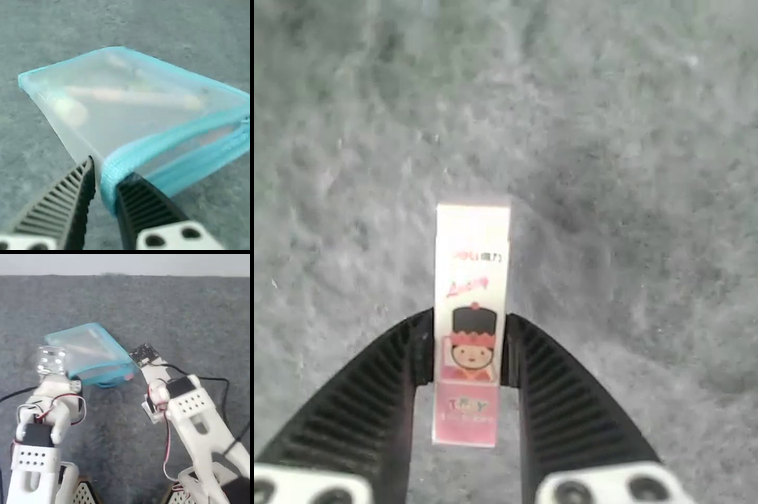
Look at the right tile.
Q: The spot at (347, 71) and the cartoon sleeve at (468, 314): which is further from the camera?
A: the spot at (347, 71)
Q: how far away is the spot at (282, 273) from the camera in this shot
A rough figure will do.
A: 168 mm
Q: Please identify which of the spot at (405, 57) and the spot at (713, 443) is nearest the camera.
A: the spot at (405, 57)
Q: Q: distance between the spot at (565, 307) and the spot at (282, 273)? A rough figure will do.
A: 102 mm
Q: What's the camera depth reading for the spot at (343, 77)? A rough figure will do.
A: 149 mm
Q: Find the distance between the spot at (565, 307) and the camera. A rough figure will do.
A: 173 mm
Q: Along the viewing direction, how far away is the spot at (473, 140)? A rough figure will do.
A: 156 mm
